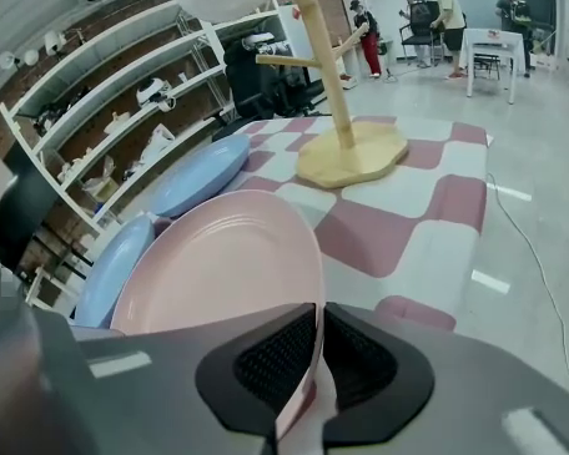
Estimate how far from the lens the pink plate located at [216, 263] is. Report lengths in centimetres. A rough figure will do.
17 cm from the camera.

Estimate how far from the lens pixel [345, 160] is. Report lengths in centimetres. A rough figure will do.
21 cm from the camera.

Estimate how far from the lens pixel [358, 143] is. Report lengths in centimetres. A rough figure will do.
22 cm from the camera.

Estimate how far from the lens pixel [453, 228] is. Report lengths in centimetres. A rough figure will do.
11 cm from the camera.

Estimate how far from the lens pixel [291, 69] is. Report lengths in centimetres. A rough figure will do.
151 cm from the camera.

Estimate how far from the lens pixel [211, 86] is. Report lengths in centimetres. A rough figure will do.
202 cm from the camera.

